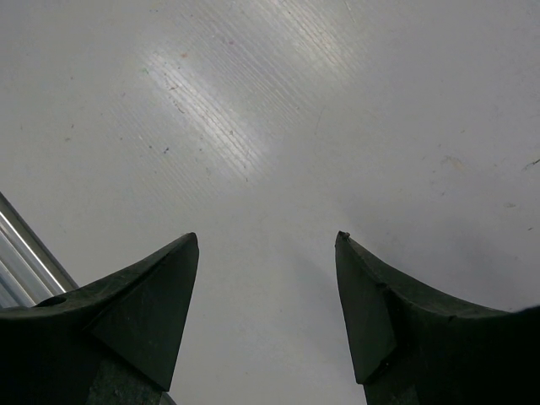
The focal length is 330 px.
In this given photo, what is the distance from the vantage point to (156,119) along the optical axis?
0.283 metres

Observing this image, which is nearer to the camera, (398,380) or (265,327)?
(398,380)

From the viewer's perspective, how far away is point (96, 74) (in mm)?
292

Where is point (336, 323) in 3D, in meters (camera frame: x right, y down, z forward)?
(0.048, 0.099, 0.268)

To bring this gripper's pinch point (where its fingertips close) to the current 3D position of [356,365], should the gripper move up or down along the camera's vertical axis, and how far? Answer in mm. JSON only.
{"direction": "down", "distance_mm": 37}

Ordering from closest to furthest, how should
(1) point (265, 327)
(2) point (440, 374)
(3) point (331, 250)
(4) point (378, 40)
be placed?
(2) point (440, 374)
(4) point (378, 40)
(3) point (331, 250)
(1) point (265, 327)

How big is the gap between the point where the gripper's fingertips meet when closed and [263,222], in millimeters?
122

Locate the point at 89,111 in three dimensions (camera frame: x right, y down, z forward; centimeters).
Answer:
(-17.1, -8.1, 30.1)

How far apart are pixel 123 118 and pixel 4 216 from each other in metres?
0.191

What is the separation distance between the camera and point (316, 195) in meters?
0.255

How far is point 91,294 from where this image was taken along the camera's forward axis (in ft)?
0.268

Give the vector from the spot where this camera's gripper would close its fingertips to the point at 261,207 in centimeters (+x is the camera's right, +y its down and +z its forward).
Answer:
(-0.7, -1.3, 12.0)

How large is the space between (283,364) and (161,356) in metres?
0.210

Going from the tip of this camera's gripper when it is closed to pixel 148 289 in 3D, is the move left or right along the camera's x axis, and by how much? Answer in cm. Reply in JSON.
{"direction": "left", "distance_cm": 3.1}

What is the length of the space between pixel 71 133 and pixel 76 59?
0.067 metres

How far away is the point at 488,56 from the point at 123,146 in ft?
0.950

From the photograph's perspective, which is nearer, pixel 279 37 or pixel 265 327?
pixel 279 37

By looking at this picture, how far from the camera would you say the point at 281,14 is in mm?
240

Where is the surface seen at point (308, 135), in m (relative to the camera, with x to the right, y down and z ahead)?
(0.024, -0.049, 0.249)

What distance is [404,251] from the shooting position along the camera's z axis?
0.243m

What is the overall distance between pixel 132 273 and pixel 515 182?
0.235 meters

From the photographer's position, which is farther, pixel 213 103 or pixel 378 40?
pixel 213 103

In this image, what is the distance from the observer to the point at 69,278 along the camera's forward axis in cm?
34.3

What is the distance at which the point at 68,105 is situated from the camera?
1.005 ft

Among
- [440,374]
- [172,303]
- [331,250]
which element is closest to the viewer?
[440,374]

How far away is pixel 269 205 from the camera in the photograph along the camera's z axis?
267 millimetres

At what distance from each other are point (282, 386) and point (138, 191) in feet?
0.708
